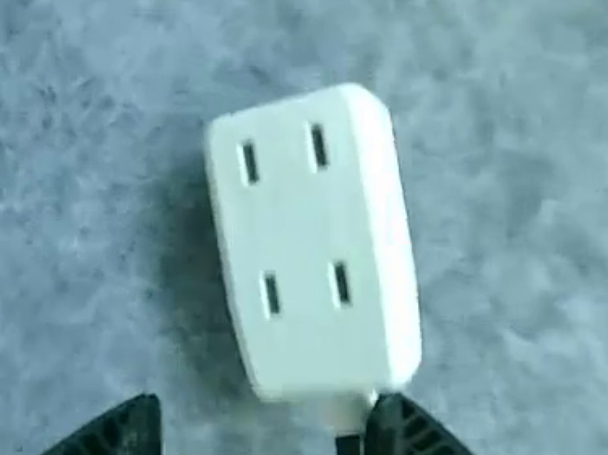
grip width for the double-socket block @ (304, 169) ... 3.1 cm
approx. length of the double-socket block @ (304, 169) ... 4.9 cm
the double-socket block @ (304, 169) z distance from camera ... 11.8 cm
